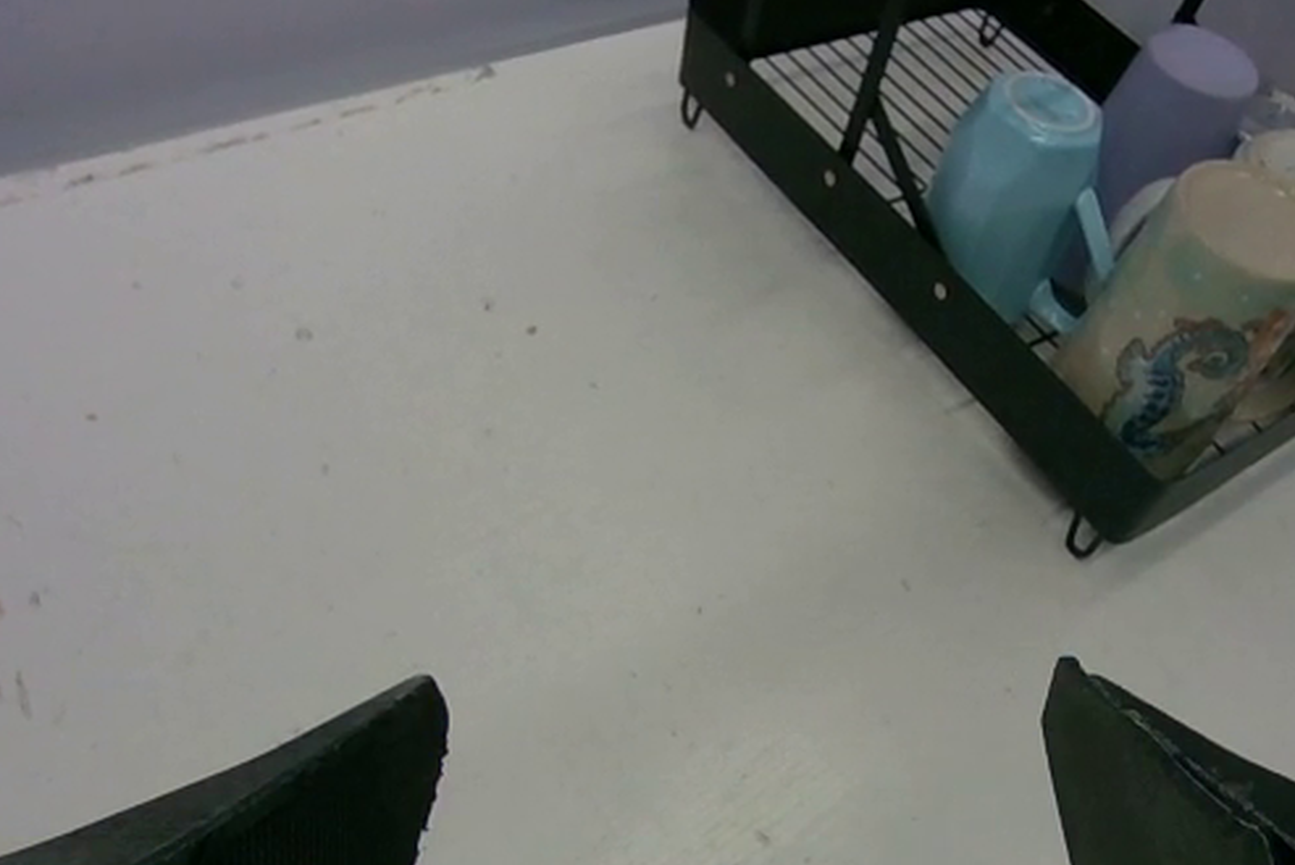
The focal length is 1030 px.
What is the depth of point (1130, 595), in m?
0.519
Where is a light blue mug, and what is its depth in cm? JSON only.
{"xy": [1009, 193], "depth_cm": 49.3}
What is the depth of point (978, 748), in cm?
45.4
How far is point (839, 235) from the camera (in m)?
0.568
